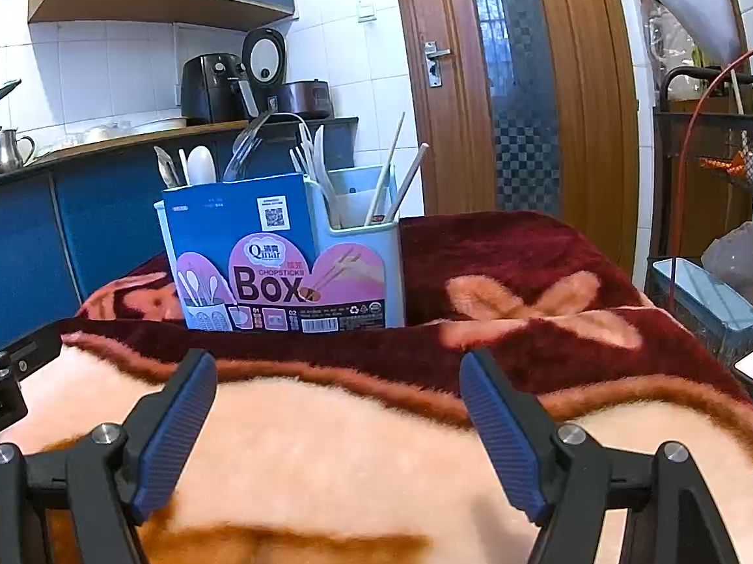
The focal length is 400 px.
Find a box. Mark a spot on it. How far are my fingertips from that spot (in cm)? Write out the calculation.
Where the fingertips would meet: pixel (339, 359), depth ≈ 12.9 cm
Box: pixel (254, 251), depth ≈ 27.9 cm
Ahead = object depth − fingertip depth = 27.9 − 12.9 = 15.0 cm
Right of the fingertips ≈ -5.9 cm
Down from the fingertips ≈ -3.5 cm
Total distance = √(ahead² + right² + down²) = √(15.0² + (-5.9)² + (-3.5)²) = 16.5 cm
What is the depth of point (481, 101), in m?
1.340
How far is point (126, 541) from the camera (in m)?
0.045
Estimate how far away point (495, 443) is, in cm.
8.7
